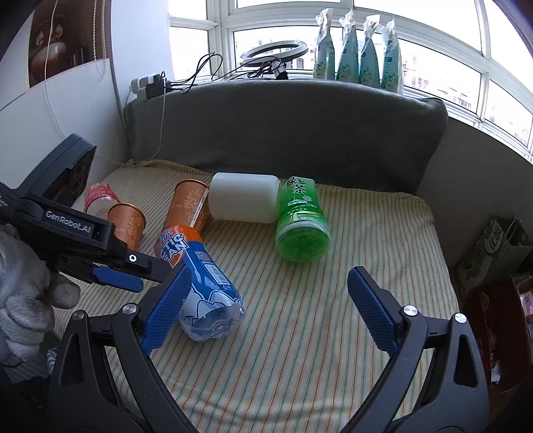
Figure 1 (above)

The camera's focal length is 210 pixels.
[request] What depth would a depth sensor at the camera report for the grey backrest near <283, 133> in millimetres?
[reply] about 395mm
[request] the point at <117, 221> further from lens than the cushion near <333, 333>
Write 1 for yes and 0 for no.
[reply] 1
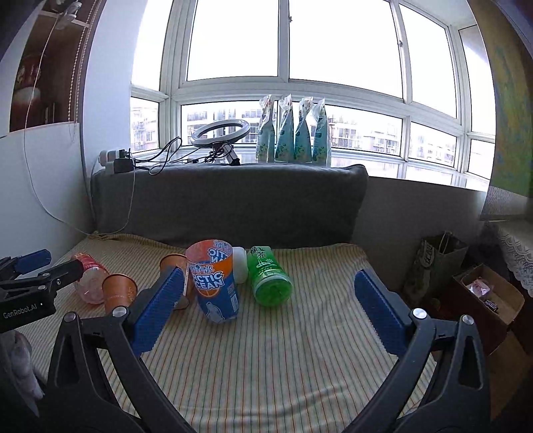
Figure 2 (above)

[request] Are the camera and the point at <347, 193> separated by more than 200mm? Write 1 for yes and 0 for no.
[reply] 1
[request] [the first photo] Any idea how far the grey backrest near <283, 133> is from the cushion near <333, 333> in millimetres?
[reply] about 359mm
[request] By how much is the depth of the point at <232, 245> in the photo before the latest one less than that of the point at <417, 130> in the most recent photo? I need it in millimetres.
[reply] 852mm
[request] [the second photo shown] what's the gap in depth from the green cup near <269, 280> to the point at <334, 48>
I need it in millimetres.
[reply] about 682mm
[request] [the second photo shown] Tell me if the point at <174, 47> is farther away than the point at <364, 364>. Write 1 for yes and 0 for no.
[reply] 1
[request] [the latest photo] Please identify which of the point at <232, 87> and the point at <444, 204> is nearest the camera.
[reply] the point at <444, 204>
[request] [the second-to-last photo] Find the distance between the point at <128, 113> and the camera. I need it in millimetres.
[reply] about 480mm
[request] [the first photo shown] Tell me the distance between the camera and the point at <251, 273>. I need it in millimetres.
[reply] about 246mm
